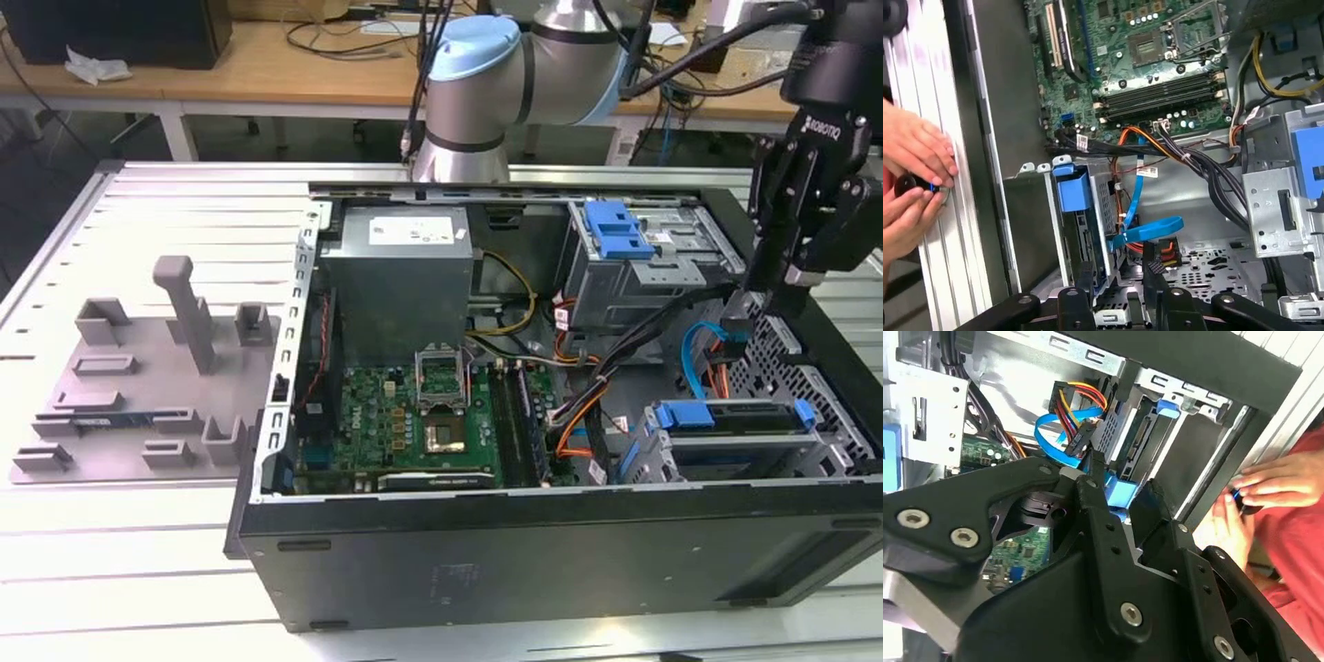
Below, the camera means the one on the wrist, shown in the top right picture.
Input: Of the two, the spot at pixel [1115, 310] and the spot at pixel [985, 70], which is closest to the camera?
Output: spot at pixel [1115, 310]
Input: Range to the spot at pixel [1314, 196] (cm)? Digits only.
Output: 17.6
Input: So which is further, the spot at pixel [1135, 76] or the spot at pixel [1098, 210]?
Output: spot at pixel [1135, 76]
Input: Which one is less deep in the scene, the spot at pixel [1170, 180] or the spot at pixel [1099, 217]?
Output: spot at pixel [1099, 217]
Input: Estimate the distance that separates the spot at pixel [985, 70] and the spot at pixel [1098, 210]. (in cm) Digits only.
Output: 16.7
